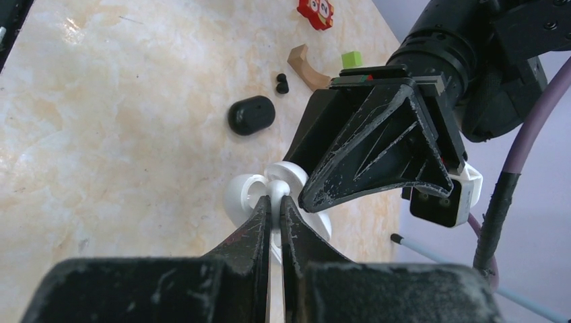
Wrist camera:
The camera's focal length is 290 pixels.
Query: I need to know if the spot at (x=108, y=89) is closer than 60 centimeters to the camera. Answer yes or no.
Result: yes
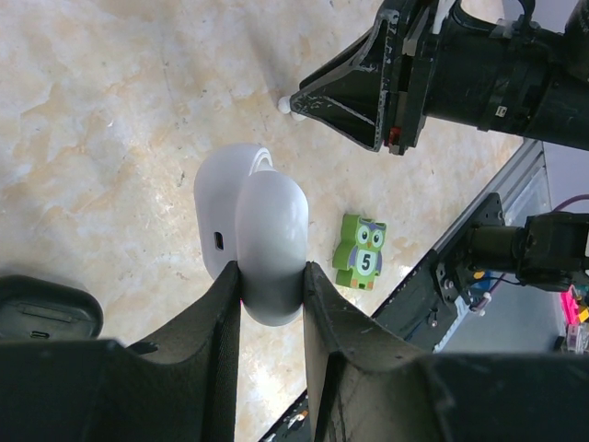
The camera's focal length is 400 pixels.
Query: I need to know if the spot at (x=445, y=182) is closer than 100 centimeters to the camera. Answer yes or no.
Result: yes
